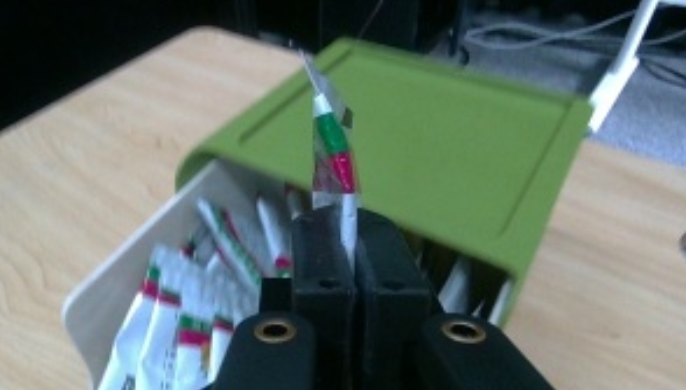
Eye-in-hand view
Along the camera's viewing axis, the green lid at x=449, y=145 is 22.9 cm out.
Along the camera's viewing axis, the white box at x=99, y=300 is 18.9 cm out.
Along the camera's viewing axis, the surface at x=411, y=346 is 7.8 cm out.
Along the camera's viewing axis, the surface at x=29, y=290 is 32.4 cm out.
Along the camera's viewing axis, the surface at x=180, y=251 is 22.3 cm out.
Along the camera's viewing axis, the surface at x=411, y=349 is 7.8 cm out.
